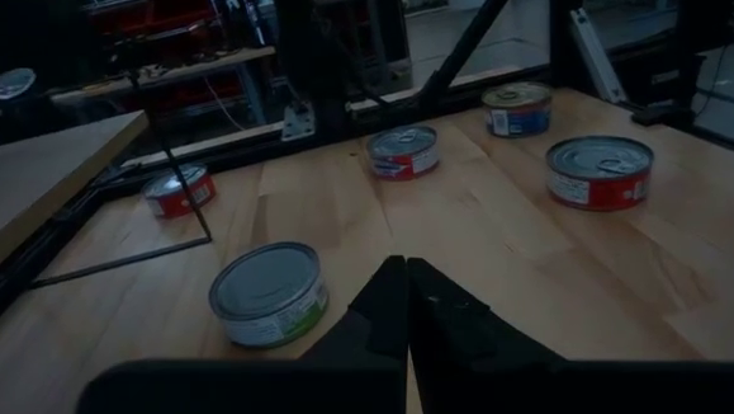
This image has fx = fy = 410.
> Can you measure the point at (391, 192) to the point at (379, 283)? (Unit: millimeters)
Approx. 361 millimeters.
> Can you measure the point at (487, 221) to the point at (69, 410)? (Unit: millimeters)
Approx. 343 millimeters.
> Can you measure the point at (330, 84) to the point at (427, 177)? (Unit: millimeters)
Approx. 222 millimeters.
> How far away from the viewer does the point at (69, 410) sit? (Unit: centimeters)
Approx. 27.9 centimeters.
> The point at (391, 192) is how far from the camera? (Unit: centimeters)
Approx. 44.6 centimeters.
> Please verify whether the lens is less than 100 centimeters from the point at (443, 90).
Yes.
